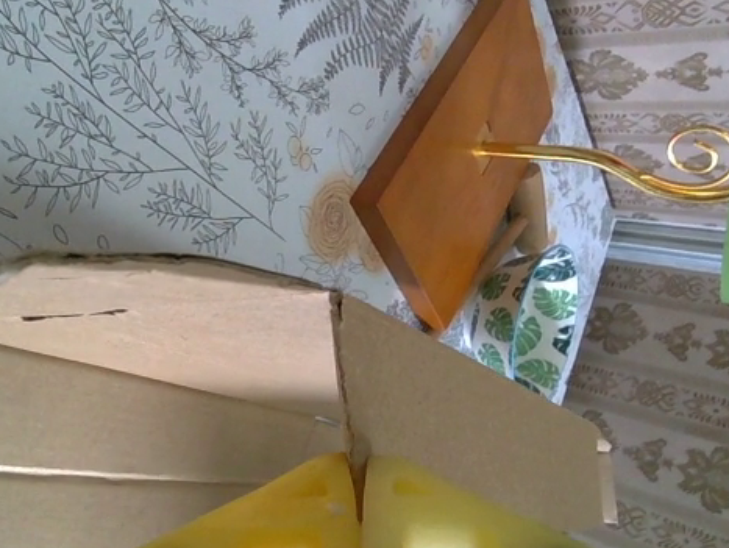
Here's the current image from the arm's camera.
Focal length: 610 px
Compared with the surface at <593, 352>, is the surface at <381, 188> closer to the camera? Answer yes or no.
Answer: Yes
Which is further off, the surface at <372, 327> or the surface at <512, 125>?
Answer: the surface at <512, 125>
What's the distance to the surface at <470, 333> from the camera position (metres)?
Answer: Maybe 0.432 m.
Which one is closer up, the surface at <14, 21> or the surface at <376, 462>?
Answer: The surface at <376, 462> is the nearer one.
